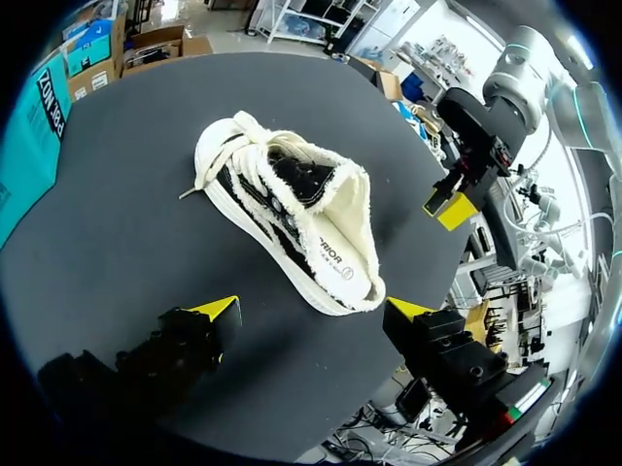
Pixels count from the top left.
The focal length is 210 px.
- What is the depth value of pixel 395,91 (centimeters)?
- Depth: 113.8 cm.
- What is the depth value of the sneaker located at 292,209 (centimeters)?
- Depth: 13.0 cm.
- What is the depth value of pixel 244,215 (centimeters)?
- Depth: 18.7 cm.
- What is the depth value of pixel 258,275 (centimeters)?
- Depth: 19.7 cm.
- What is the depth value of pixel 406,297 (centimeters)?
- Depth: 26.9 cm.
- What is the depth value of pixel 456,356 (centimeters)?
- Depth: 4.9 cm.
